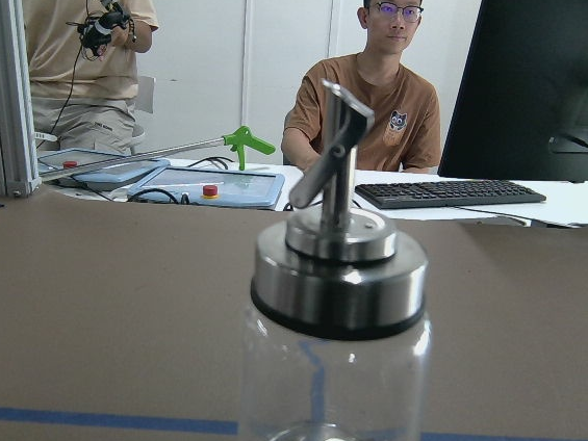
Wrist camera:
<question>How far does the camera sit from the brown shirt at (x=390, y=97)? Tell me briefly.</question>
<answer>156.1 cm from the camera.</answer>
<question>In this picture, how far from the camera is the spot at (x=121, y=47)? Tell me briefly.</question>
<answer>Roughly 164.0 cm from the viewpoint.</answer>
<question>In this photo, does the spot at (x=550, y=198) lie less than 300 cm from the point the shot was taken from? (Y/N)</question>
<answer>Y</answer>
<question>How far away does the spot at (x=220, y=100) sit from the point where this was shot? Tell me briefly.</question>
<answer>Depth: 250.0 cm.</answer>
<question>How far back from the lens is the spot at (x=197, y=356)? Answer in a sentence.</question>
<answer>The spot at (x=197, y=356) sits about 35.7 cm away.</answer>
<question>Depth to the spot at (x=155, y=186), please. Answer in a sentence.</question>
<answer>The spot at (x=155, y=186) sits about 99.9 cm away.</answer>
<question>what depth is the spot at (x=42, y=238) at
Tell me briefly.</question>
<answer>Somewhere near 53.1 cm.</answer>
